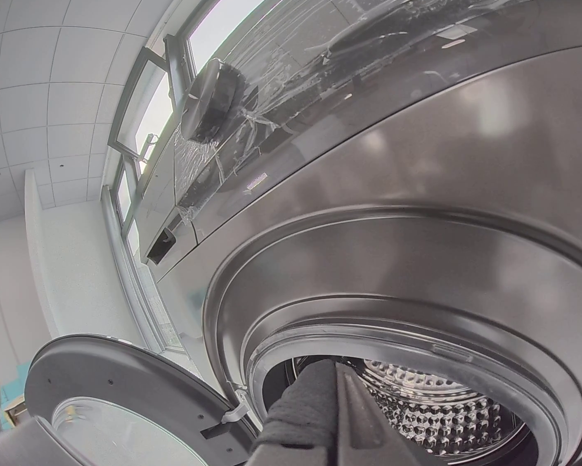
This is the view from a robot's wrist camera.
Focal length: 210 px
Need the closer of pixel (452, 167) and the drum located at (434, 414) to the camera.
pixel (452, 167)
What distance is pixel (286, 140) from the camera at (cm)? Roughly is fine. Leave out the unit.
11
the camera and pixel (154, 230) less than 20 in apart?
Yes
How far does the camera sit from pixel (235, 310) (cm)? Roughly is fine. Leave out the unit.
20
